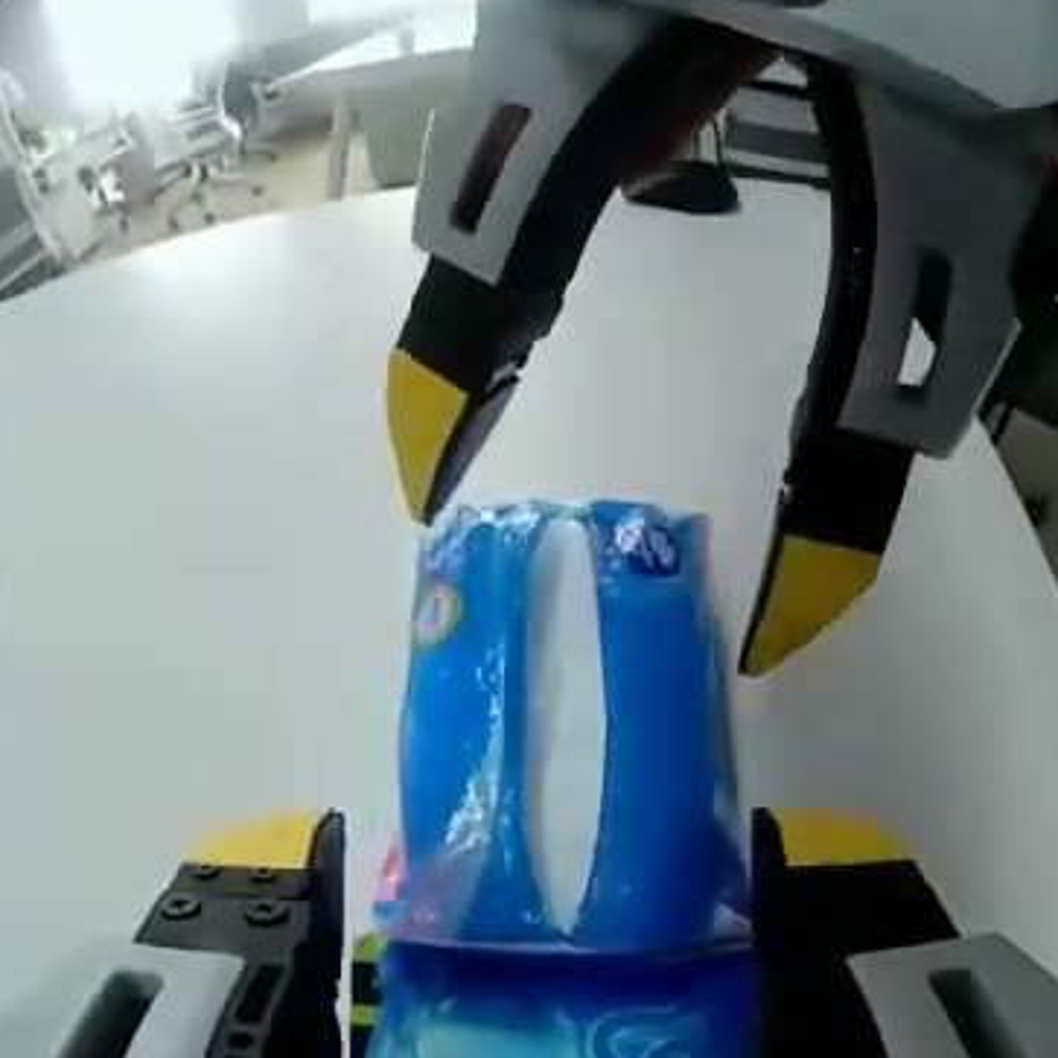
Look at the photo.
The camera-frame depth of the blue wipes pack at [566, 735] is 13.6 cm.
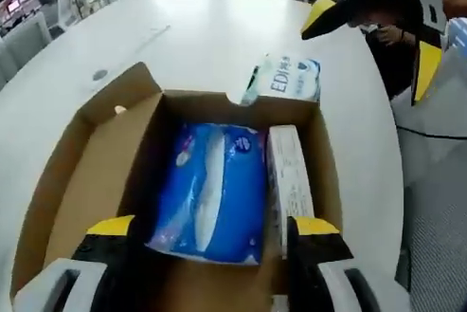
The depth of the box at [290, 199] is 14.2 cm.
